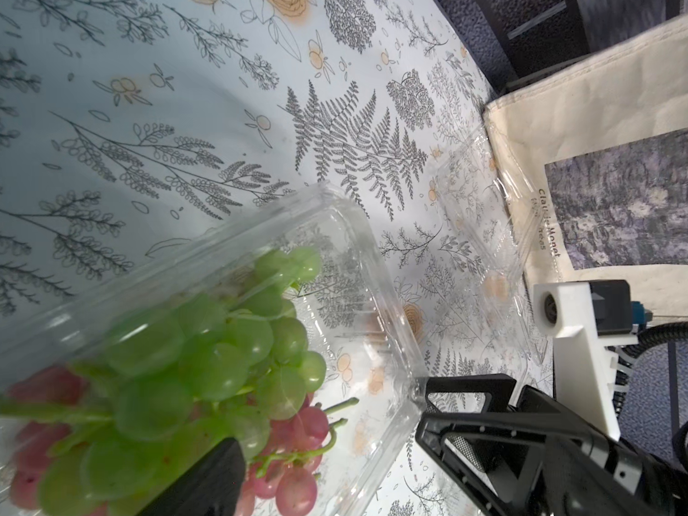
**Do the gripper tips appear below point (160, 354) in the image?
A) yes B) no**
A) yes

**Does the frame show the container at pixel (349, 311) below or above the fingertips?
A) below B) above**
B) above

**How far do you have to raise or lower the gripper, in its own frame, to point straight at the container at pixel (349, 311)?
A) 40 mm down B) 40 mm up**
A) 40 mm down

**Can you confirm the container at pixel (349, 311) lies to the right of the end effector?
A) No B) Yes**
A) No

